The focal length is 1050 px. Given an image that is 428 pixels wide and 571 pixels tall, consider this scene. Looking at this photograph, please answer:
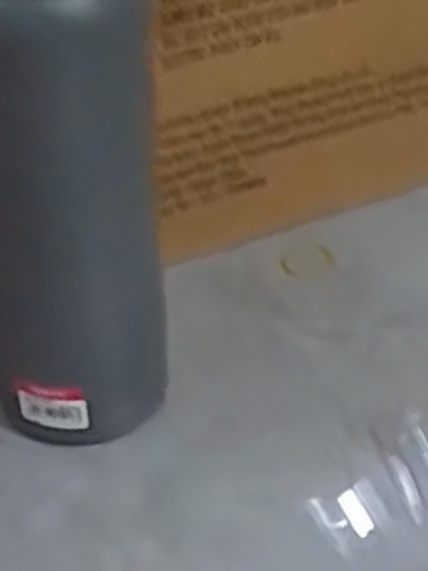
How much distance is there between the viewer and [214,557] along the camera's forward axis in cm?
43.6

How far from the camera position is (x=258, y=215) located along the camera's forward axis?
0.598 meters

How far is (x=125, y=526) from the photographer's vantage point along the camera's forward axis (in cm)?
44.6

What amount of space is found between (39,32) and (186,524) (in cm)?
21.1

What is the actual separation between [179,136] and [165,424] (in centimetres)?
14.8

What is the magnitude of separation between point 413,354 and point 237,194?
0.444 ft

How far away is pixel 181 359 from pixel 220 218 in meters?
0.098

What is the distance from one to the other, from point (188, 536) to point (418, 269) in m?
0.208

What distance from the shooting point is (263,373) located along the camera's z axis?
0.512 meters

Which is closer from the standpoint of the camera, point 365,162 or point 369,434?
point 369,434

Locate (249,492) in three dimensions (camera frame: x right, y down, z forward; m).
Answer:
(0.016, 0.092, 0.461)

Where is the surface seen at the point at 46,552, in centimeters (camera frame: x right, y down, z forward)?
(-7.1, 11.3, 44.1)

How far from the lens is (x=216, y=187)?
1.877 ft

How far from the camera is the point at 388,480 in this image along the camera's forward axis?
464mm

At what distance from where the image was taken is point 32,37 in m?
0.362

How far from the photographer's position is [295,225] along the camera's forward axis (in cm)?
61.2

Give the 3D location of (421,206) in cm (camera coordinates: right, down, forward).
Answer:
(12.3, -4.6, 62.6)

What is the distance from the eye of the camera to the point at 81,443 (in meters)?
0.484

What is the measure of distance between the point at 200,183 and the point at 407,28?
138 millimetres

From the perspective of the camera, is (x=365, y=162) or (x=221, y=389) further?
(x=365, y=162)
